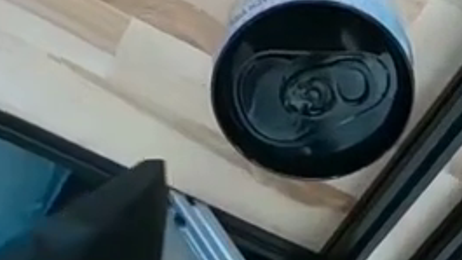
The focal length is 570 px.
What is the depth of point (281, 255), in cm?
38.8
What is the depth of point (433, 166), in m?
0.325
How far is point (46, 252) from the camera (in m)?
0.069
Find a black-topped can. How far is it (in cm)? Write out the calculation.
Location: (312, 88)
Opposite edges: (233, 10), (412, 75)
Size in the image = sqrt((412 - 233)**2 + (75 - 10)**2) = 190 px
Real size ~ 5.1 cm
Depth = focal length * real size / size in the image = 570 * 5.1 / 190 = 15.3 cm
